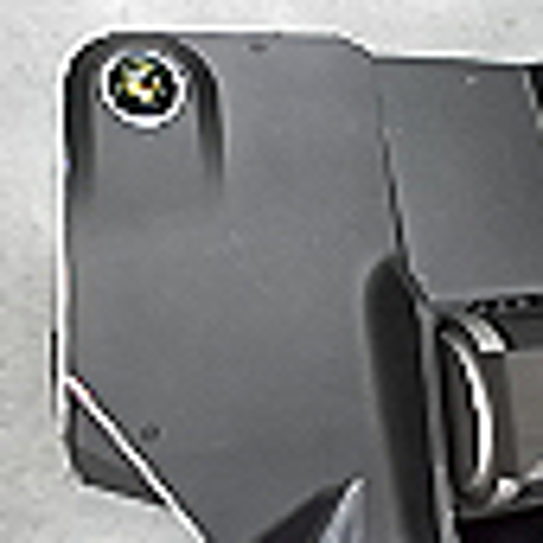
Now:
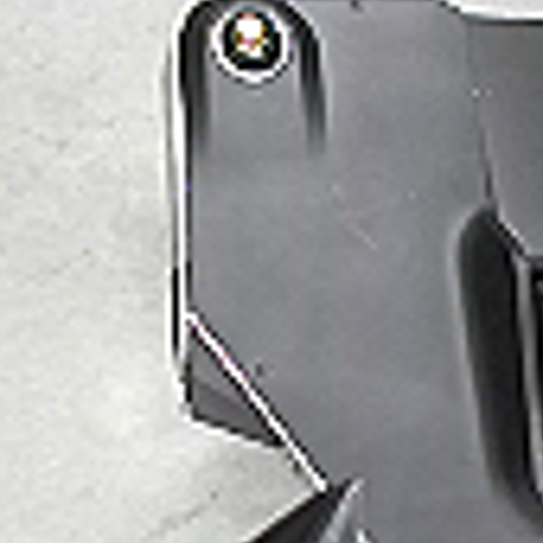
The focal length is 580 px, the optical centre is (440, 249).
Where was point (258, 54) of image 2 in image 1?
[150, 99]
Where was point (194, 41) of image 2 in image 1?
[79, 86]
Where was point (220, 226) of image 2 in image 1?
[105, 281]
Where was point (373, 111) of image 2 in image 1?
[276, 156]
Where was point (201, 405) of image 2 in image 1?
[91, 472]
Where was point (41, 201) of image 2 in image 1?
out of view
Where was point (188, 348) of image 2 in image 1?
[69, 417]
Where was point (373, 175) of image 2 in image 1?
[275, 222]
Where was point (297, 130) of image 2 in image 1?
[192, 177]
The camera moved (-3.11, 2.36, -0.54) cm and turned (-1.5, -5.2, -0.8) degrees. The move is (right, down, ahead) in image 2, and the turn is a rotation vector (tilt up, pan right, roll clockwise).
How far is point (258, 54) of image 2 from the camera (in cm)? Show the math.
Same point in image 1: (150, 99)
Lens distortion: small
Without the rotation = (150, 99) rotated by (1.5, 5.2, 0.8) degrees = (213, 85)
Shift in x = 213 - 258 = -45 px
Pixels from centre = 213 - 440 = -227 px
Depth = (focal length * move right - pixels from centre * move ahead) / shift = (580 * (-3.11) - (-227) * (-0.54)) / (-45) = (-1803.8 - 122.58) / (-45) = -1926.38 / (-45) = 42.8 cm
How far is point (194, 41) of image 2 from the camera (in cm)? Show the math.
Same point in image 1: (79, 86)
Lens distortion: small
Without the rotation = (79, 86) rotated by (1.5, 5.2, 0.8) degrees = (148, 74)
Shift in x = 148 - 194 = -46 px
Pixels from centre = 148 - 440 = -292 px
Depth = (focal length * move right - pixels from centre * move ahead) / shift = (580 * (-3.11) - (-292) * (-0.54)) / (-46) = (-1803.8 - 157.68) / (-46) = -1961.48 / (-46) = 42.6 cm
